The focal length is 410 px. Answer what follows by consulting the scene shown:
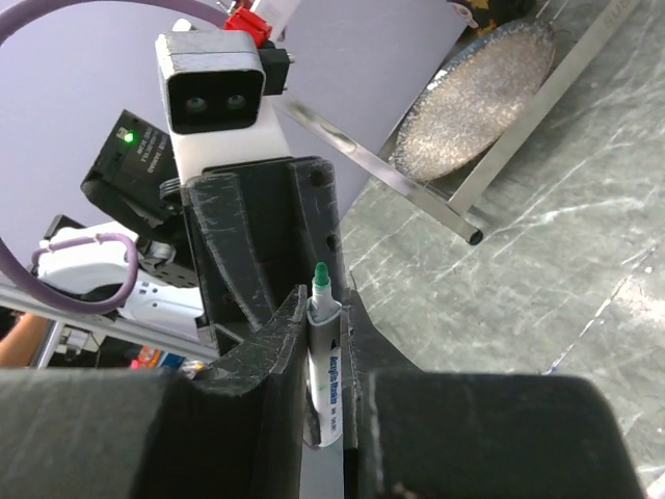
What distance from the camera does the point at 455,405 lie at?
0.032 meters

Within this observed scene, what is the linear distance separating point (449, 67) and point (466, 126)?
0.169m

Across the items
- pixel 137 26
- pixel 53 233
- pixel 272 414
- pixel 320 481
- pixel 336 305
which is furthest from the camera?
pixel 137 26

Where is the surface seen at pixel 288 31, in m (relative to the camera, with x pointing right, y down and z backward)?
(-0.088, -0.363, -0.683)

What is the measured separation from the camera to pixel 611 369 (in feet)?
1.177

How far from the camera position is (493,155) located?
481mm

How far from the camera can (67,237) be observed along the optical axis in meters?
0.426

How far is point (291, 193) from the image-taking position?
202 millimetres

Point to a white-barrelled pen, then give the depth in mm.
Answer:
[327, 374], 145 mm

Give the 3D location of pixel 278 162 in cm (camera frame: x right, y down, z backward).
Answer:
(-3.0, -4.2, -20.0)

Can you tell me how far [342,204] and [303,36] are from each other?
0.315 m

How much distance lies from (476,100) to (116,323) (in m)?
0.726

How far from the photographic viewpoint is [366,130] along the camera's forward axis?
31.27 inches

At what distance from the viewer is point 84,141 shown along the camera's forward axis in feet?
2.161

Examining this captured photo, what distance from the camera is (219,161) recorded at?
0.654ft

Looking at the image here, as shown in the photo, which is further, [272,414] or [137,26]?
[137,26]

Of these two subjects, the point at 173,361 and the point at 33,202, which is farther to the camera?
the point at 173,361

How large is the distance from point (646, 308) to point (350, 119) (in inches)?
22.54
